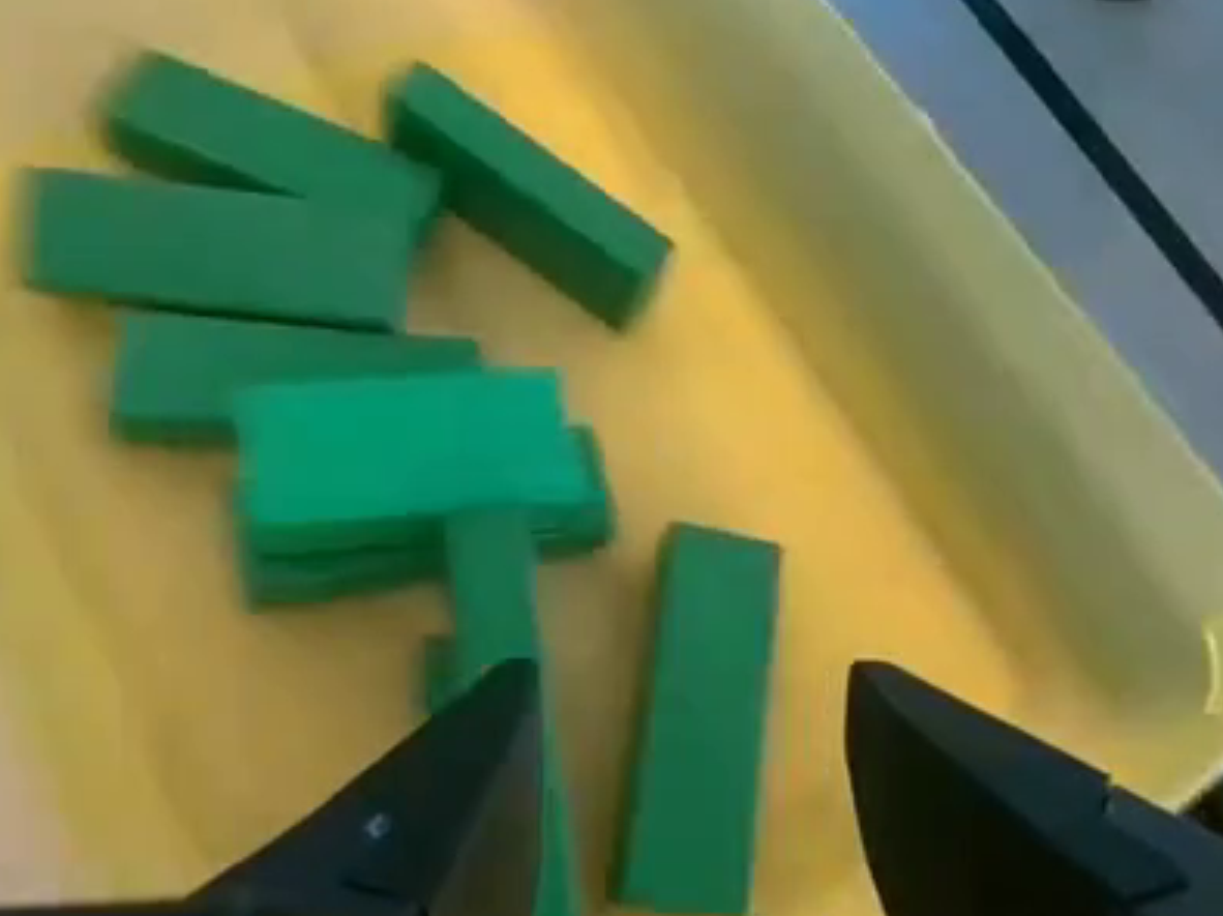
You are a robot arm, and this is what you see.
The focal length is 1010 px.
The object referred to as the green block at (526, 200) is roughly 7cm long.
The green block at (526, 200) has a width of 2cm.
